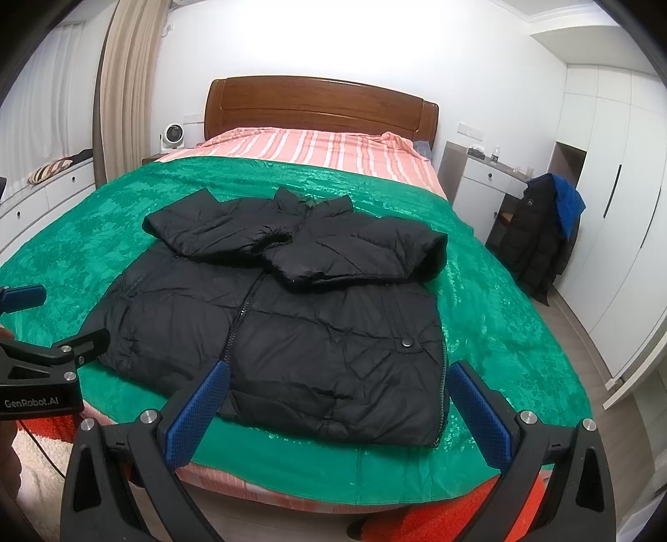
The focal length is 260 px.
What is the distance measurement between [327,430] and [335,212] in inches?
16.12

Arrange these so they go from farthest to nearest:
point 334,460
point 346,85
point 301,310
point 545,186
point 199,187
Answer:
point 346,85, point 545,186, point 199,187, point 301,310, point 334,460

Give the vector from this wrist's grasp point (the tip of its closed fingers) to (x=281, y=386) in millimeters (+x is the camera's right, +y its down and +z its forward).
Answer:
(-52, 55, 92)

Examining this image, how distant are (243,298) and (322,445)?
0.613 feet

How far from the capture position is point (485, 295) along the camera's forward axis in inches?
17.61

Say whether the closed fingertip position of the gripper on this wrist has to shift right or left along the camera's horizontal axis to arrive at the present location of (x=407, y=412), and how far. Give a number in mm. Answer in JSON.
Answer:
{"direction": "right", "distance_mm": 67}

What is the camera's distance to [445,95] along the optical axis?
1355 millimetres

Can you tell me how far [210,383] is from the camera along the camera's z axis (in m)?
0.086

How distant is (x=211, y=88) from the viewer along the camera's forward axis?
1.301m

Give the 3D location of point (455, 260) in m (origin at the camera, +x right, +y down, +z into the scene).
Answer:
(0.267, -0.059, 0.530)

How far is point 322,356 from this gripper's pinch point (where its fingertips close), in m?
0.130

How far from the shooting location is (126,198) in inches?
21.60

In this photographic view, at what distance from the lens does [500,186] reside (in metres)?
1.396

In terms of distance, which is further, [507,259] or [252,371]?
[507,259]

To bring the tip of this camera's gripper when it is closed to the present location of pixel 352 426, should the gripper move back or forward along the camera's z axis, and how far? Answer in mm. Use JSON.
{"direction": "forward", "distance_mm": 82}

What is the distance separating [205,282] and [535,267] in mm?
1794

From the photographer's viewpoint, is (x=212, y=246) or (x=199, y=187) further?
(x=199, y=187)

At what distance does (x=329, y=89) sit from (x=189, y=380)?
1.849 m

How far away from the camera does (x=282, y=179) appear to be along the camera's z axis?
851 mm

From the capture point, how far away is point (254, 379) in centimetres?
22.2

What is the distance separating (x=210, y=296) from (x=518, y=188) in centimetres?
193.1

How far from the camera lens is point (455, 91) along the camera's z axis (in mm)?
1323

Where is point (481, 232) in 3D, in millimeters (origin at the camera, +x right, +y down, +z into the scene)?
(1053, -398, 1623)

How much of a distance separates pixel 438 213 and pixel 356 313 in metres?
0.653

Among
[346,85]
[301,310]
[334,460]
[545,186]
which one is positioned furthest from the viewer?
[346,85]

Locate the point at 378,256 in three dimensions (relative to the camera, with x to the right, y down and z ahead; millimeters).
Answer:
(63, -47, 384)

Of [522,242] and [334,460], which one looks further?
[522,242]
